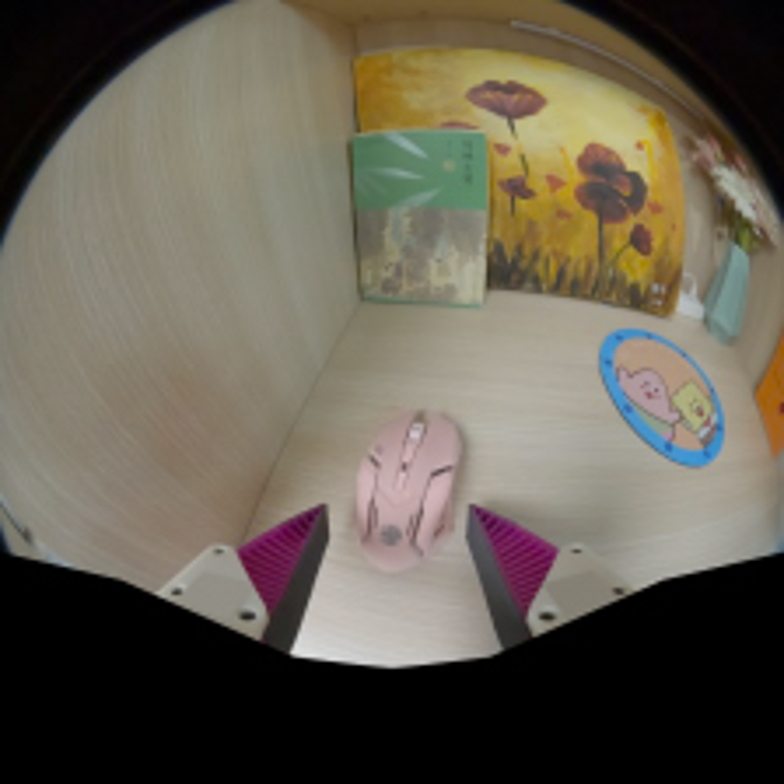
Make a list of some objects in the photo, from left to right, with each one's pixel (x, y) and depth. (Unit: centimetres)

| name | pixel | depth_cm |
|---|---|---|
| pink computer mouse | [407, 474] | 18.8 |
| green book | [421, 201] | 31.5 |

